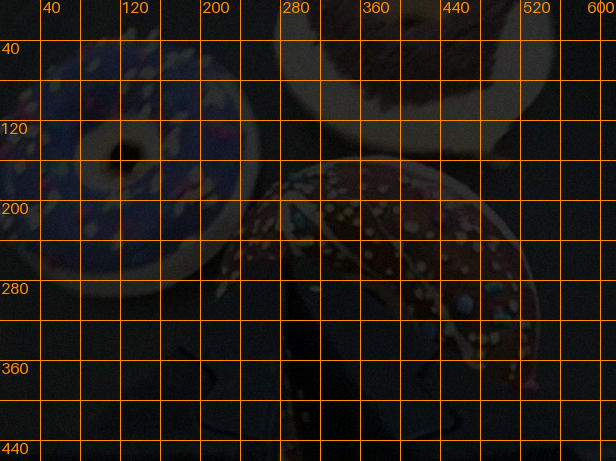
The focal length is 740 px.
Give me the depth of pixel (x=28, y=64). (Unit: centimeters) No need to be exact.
15 cm
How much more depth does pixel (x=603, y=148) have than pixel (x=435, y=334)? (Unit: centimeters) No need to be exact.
4 cm
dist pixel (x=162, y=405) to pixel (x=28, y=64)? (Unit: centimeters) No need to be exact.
11 cm
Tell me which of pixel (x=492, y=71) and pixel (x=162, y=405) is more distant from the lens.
Pixel (x=492, y=71)
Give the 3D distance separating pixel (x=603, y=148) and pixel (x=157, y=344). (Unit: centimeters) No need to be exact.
9 cm
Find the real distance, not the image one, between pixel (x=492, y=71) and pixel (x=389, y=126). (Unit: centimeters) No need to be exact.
2 cm
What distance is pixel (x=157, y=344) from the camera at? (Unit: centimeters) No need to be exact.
13 cm
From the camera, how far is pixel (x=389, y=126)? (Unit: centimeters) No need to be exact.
13 cm
